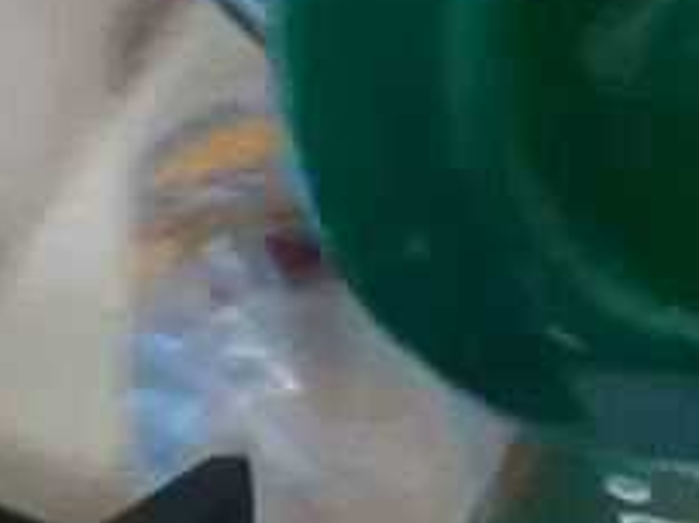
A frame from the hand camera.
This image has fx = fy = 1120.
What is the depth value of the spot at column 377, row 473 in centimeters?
20.0
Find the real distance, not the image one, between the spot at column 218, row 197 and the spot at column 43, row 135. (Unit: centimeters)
2.7
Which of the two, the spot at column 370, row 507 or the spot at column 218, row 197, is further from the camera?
spot at column 370, row 507
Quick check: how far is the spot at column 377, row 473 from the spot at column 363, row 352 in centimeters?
2.9
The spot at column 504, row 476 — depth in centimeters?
19.5
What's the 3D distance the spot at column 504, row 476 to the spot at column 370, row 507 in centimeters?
2.7
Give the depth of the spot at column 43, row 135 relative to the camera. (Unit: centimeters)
16.6
